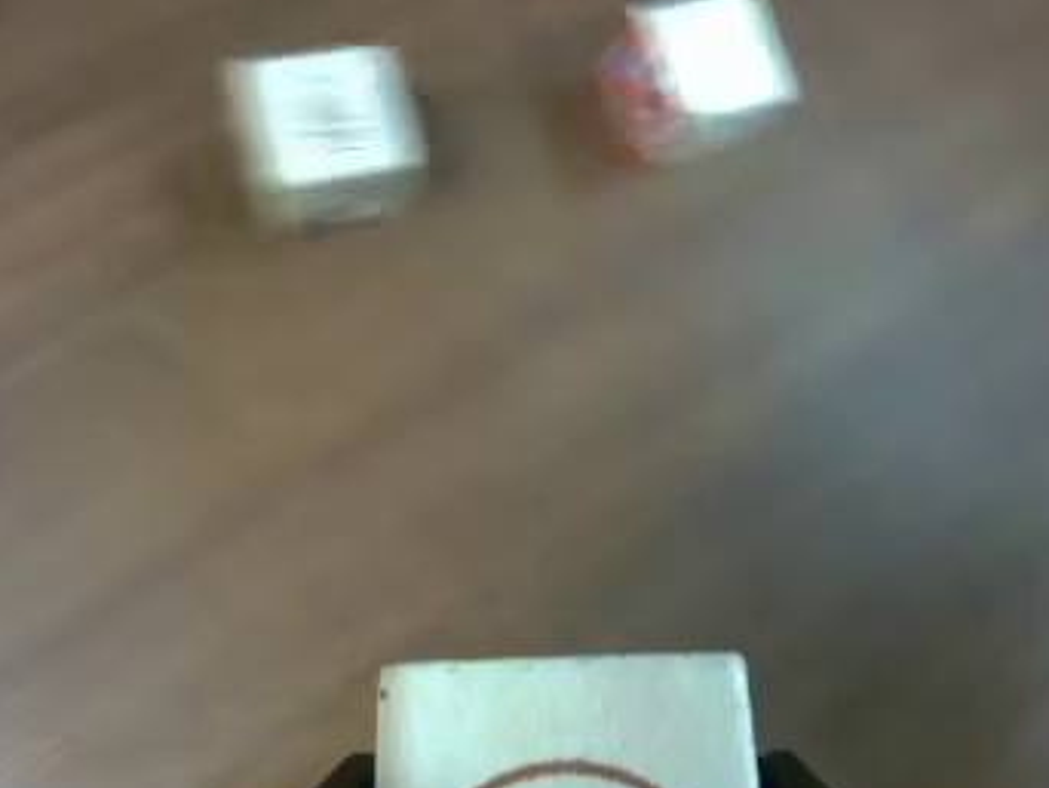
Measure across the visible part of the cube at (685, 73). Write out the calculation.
True span ≈ 4.8 cm
Edge pixels: (606, 103), (779, 40)
Apparent span = √((779 - 606)² + (103 - 40)²) = 184 px
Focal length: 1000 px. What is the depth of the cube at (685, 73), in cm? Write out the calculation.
Depth = focal length × true span / apparent span = 1000 × 4.8 / 184 = 26.1 cm
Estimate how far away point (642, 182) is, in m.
0.267
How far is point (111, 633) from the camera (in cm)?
21.8
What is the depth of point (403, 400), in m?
0.242
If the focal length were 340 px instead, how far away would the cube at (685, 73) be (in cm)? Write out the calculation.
Depth = focal length × true span / apparent span = 340 × 4.8 / 184 = 8.9 cm
